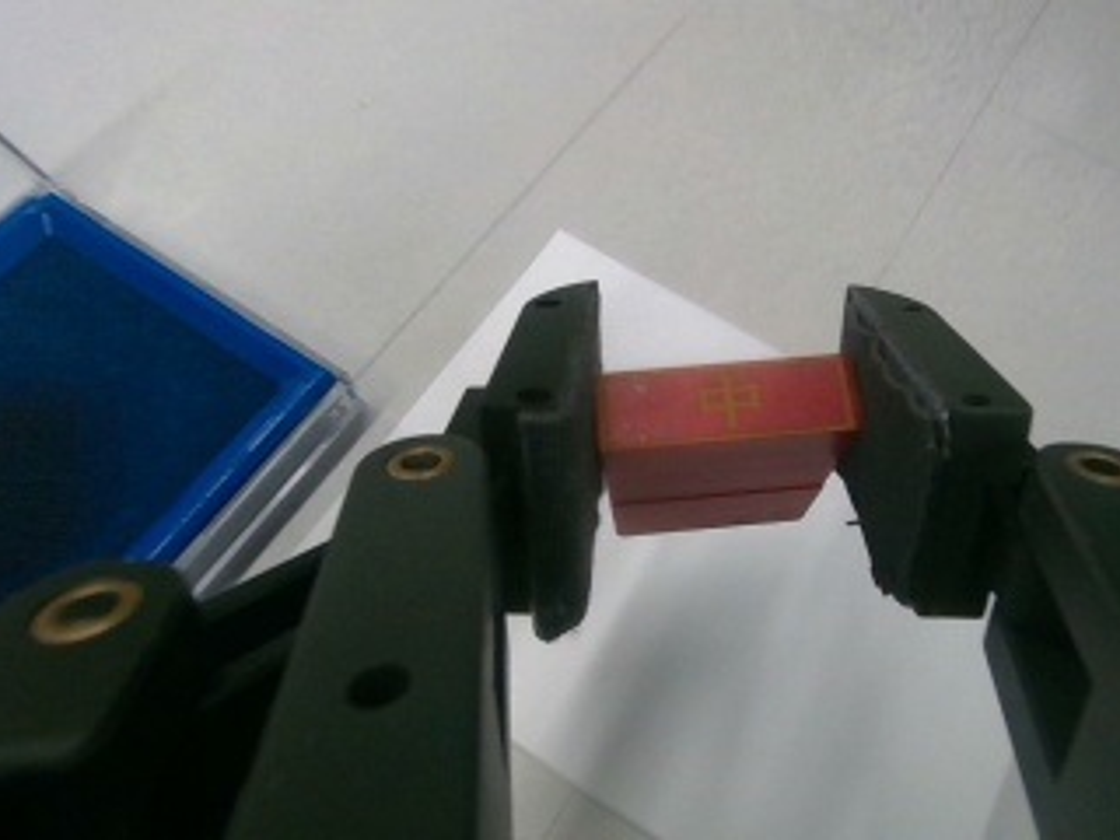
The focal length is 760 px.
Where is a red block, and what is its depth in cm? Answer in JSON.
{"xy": [722, 435], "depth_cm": 9.2}
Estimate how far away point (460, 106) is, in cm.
21.1
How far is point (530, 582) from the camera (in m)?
0.083
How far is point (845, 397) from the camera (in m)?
0.097
